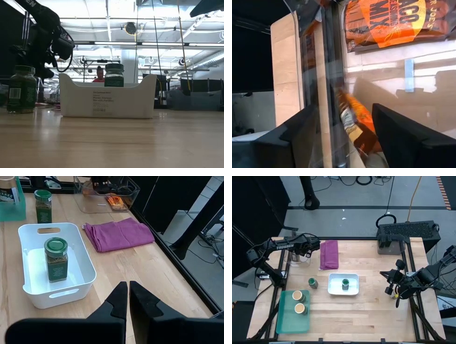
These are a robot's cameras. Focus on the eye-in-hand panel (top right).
* **finger alignment to the orange packet at (357, 124):** right 0.023 m and down 0.044 m
* **forward reach from the jaw tips to the orange packet at (357, 124):** 0.050 m
